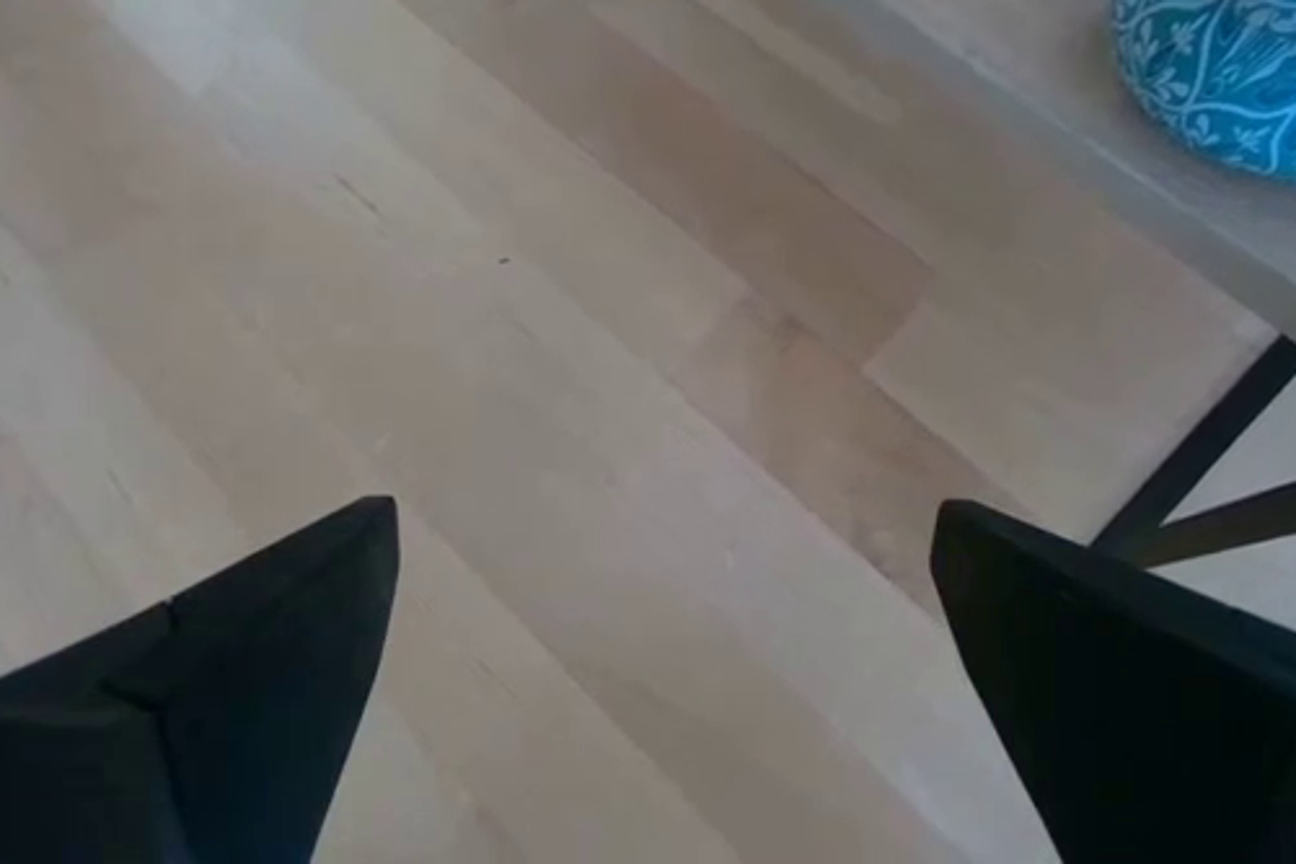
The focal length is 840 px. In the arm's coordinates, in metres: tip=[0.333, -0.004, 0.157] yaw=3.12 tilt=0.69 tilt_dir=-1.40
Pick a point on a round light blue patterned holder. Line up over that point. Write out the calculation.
Round light blue patterned holder: pixel (1268, 34)
Spot straight below the gripper: (712, 621)
Error right in the image ≈ 0.084 m
Error up in the image ≈ 0.068 m
Image right, in the arm's axes = (cos(yaw), sin(yaw)) = (cos(3.12), sin(3.12)) = (-1.000, 0.022)
Image up, in the arm's axes = (-sin(yaw), cos(yaw)) = (-0.022, -1.000)
Move = error right × image right + error up × image up = 0.084 × (-1.000, 0.022) + 0.068 × (-0.022, -1.000) = (-0.085, -0.066) m
New position = tip + move = (0.333, -0.004) + (-0.085, -0.066) = (0.248, -0.070) m
Distance to move = √((-0.085)² + (-0.066)²) = 0.108 m
Lined up before moving (within 0.02 m)? 0.108 ≥ 0.02, so no
